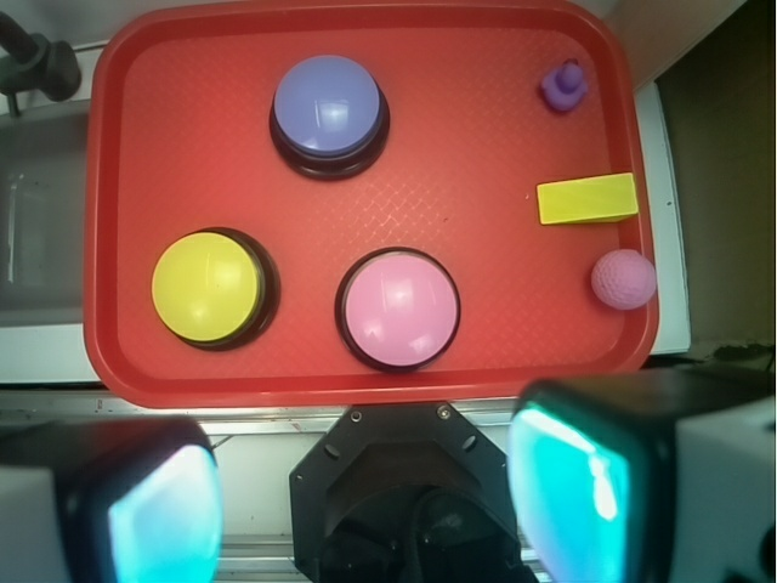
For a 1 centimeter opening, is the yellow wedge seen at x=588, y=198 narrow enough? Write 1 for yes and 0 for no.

0

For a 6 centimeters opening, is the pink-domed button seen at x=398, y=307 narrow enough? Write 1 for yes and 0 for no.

0

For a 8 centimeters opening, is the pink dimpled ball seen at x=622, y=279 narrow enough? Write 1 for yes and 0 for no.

1

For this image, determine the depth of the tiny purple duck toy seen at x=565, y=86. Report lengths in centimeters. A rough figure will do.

29 centimeters.

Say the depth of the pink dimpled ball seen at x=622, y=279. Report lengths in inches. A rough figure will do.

11 inches.

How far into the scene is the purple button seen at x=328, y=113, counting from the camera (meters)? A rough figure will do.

0.27 meters.

